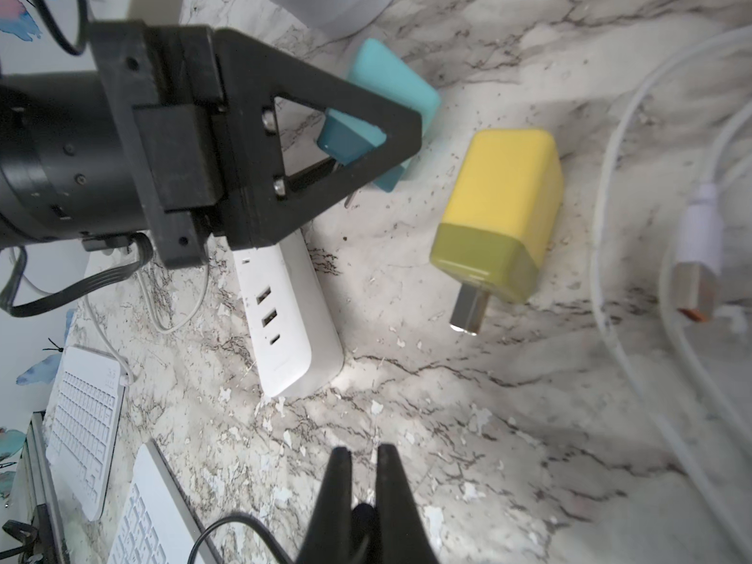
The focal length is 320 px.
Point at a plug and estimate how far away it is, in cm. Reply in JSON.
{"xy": [697, 257], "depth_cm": 8.6}
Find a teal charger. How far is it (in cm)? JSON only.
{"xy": [379, 72], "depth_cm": 13.0}
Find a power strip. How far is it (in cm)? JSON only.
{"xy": [297, 347], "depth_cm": 15.9}
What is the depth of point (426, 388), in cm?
14.2
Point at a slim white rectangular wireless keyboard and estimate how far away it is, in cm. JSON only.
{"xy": [83, 430], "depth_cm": 38.7}
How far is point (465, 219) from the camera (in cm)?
10.1
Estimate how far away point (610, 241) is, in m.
0.111
